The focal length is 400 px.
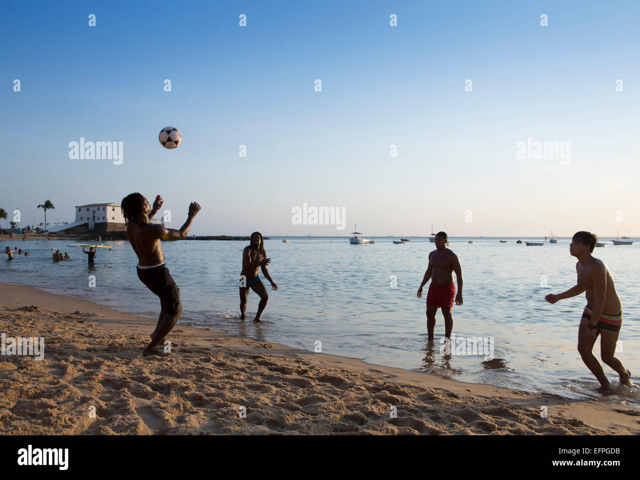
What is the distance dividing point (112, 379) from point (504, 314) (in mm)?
10587

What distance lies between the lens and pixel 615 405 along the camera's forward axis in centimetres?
487

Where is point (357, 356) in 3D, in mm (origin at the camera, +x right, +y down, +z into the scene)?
(678, 2124, 7220)

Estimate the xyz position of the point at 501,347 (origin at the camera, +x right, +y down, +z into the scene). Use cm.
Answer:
(364, 216, 793)

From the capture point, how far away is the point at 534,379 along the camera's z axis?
5947mm

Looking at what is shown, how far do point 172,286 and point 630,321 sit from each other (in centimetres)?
1152

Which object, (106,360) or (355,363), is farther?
(355,363)

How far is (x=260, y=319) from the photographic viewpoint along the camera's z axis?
1060 cm

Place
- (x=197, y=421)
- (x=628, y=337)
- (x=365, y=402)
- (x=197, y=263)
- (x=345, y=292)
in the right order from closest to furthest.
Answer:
(x=197, y=421), (x=365, y=402), (x=628, y=337), (x=345, y=292), (x=197, y=263)

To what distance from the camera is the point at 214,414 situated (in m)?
3.64

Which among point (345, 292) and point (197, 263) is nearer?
point (345, 292)

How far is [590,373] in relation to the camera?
6.21 metres

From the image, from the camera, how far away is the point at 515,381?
19.1ft

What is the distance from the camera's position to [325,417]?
3.68 meters

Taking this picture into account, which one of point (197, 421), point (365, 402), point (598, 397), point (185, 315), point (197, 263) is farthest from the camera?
point (197, 263)

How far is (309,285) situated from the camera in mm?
18592

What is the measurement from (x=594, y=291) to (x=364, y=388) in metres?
3.19

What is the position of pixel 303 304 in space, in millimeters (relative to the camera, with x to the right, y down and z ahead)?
(-554, 2161, 13216)

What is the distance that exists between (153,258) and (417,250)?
72151mm

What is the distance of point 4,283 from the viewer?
1728cm

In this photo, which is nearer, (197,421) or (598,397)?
(197,421)

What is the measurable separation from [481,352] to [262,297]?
504 centimetres
